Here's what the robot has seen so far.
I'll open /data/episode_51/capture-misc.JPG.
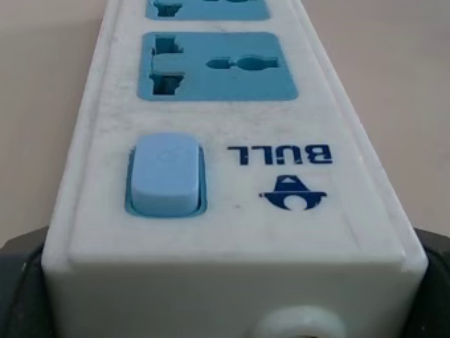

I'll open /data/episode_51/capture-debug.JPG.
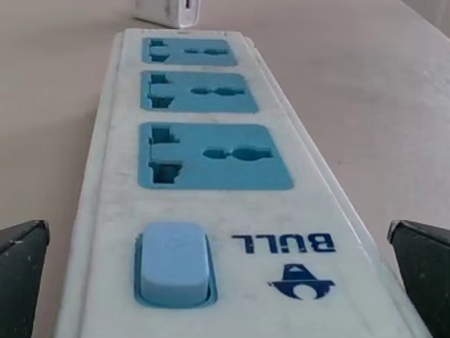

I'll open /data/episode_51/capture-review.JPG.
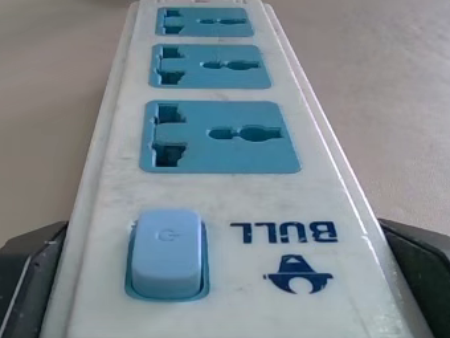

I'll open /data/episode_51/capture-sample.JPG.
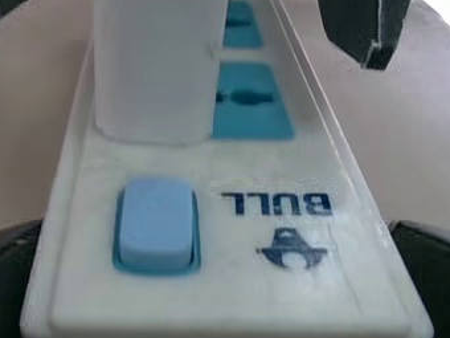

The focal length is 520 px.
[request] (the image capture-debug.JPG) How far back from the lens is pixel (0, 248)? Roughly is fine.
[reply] 8cm
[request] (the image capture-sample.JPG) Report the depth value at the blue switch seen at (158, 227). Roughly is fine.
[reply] 8cm
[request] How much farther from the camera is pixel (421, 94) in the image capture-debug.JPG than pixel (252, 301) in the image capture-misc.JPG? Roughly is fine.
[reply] 19cm
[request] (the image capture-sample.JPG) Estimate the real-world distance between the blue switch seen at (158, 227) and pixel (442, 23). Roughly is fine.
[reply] 22cm
